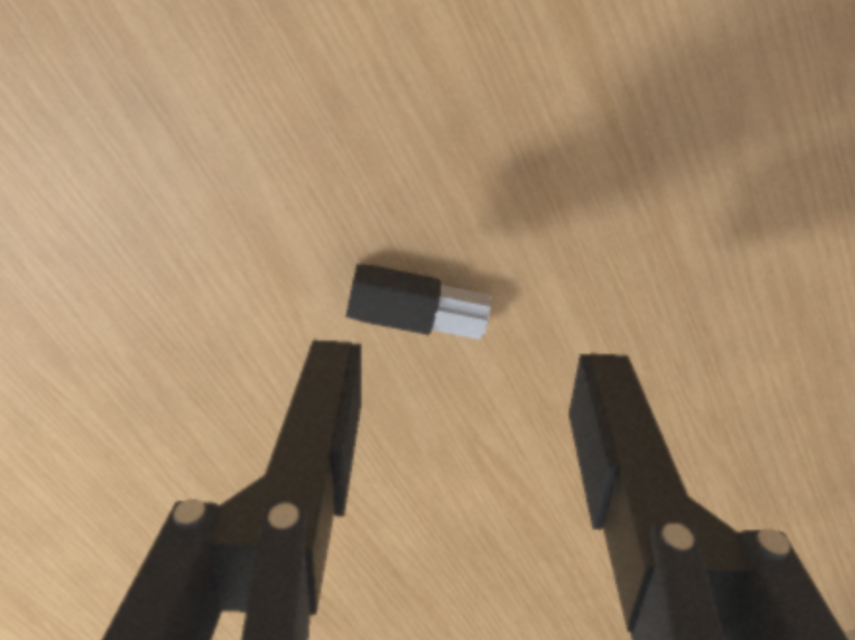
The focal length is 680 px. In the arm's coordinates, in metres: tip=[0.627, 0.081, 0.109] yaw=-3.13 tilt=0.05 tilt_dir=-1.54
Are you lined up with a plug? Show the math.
Plug: at (414, 302)
Spot straight below the gripper: (462, 270)
Gap right in the picture ≈ -0.013 m
Gap up in the picture ≈ -0.004 m
Picture right, in the arm's axes = (cos(yaw), sin(yaw)) = (cos(-3.13), sin(-3.13)) = (-1.000, -0.012)
Picture up, in the arm's axes = (-sin(yaw), cos(yaw)) = (0.012, -1.000)
Move = gap right × picture right + gap up × picture up = -0.013 × (-1.000, -0.012) + (-0.004) × (0.012, -1.000) = (0.013, 0.004) m
Goal = tip + move = (0.627, 0.081) + (0.013, 0.004) = (0.640, 0.085) m
Length of the move = √(0.013² + 0.004²) = 0.014 m
Lined up (within 0.02 m)? 0.014 < 0.02, so yes
